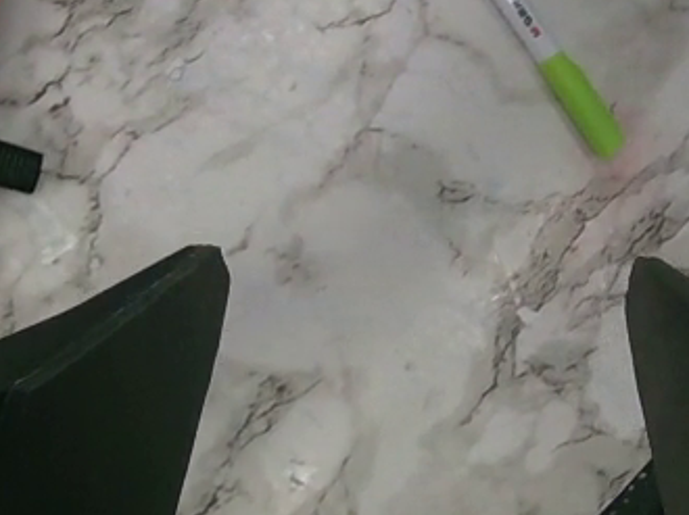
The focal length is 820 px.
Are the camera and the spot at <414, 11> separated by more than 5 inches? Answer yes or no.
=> yes
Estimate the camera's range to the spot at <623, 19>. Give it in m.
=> 0.297 metres.
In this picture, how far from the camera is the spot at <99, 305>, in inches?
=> 4.6 inches or so.
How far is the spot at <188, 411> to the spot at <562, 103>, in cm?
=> Approximately 20.2 centimetres.
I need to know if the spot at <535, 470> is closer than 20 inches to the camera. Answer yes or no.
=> yes
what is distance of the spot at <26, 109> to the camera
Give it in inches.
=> It's roughly 10.6 inches from the lens.
